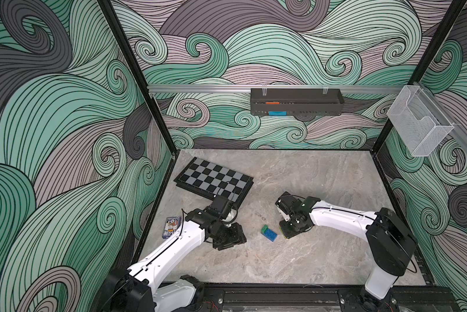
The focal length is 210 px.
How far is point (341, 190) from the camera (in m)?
1.05
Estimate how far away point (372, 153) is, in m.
1.24
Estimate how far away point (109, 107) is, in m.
0.77
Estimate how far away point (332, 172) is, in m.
1.14
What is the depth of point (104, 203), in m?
0.74
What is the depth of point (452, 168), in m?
0.77
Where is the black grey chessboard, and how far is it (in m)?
(219, 184), 1.033 m
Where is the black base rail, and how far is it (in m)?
(224, 300), 0.752 m
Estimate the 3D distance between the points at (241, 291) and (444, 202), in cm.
83.7
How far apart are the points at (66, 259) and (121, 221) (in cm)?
23.9
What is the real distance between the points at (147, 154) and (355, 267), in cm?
103.9
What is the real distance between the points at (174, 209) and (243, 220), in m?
0.33
